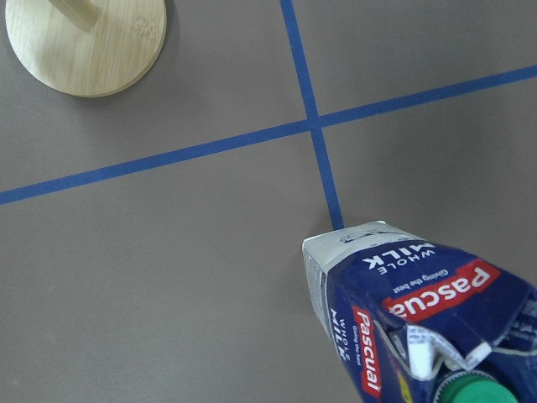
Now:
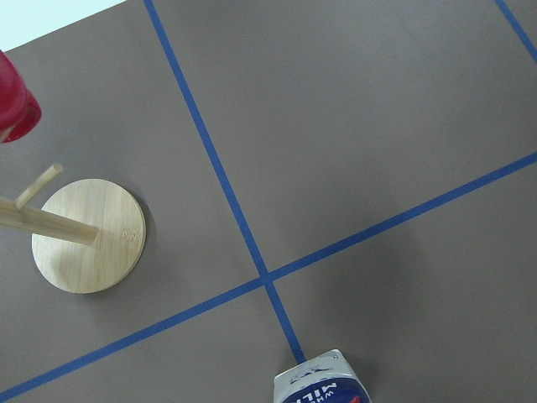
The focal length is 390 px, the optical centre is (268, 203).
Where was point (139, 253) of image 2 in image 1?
[155, 57]
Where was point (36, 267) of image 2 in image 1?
[10, 47]
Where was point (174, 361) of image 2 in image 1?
[184, 201]
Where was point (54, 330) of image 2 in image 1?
[32, 137]
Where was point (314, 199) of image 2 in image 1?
[395, 32]
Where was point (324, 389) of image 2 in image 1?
[414, 248]
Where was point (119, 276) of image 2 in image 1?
[125, 81]
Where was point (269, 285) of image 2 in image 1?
[317, 131]
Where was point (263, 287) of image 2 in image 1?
[308, 133]
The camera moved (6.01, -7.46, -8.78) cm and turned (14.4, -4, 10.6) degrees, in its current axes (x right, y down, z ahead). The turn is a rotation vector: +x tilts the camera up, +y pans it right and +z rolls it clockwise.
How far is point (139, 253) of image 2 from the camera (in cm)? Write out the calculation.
In image 1: (155, 57)
Lens distortion: small
With the camera's turn undone = (155, 57) rotated by (-14.4, 4, -10.6) degrees = (175, 181)
Shift in y = 181 - 253 = -72 px
Pixels from centre = 181 - 203 = -22 px
Depth = (focal length × move down - pixels from centre × move ahead) / shift = (390 × (-7.46) - (-22) × (-8.78)) / (-72) = (-2909.4 - 193.16) / (-72) = -3102.56 / (-72) = 43.1 cm
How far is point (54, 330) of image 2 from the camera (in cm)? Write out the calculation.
In image 1: (32, 137)
Lens distortion: small
With the camera's turn undone = (32, 137) rotated by (-14.4, 4, -10.6) degrees = (68, 276)
Shift in y = 276 - 330 = -54 px
Pixels from centre = 276 - 203 = 73 px
Depth = (focal length × move down - pixels from centre × move ahead) / shift = (390 × (-7.46) - 73 × (-8.78)) / (-54) = (-2909.4 - (-640.94)) / (-54) = -2268.46 / (-54) = 42.0 cm
